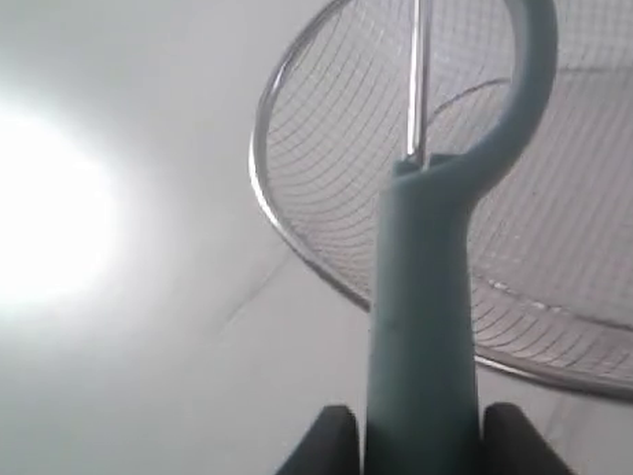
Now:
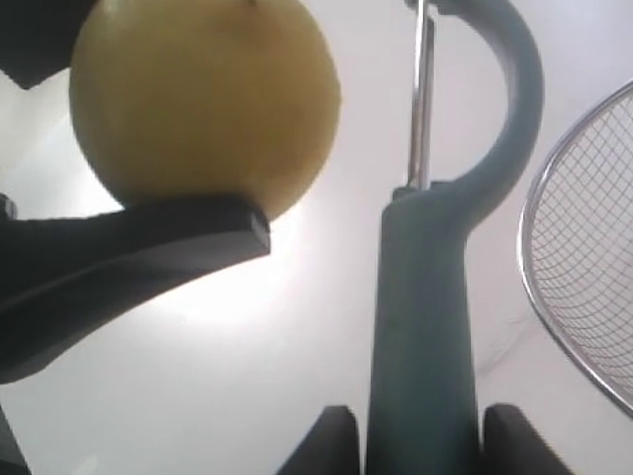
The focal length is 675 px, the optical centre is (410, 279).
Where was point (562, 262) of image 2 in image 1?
[307, 170]
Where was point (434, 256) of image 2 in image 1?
moved
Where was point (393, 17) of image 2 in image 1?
out of view
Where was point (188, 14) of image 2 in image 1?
out of view
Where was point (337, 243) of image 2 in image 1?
[96, 186]
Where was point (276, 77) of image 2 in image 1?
out of view
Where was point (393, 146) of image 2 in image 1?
[154, 76]
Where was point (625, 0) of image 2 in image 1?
out of view
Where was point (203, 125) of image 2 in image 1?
out of view
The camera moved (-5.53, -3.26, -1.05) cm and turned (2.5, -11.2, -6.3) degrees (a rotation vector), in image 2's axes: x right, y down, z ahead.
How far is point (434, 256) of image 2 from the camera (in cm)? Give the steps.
In image 1: it moved, so can't triangulate
Depth by eye ≈ 12.3 cm
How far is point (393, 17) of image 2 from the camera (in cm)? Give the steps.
In image 1: out of view, so can't triangulate
Depth by eye ≈ 64.3 cm
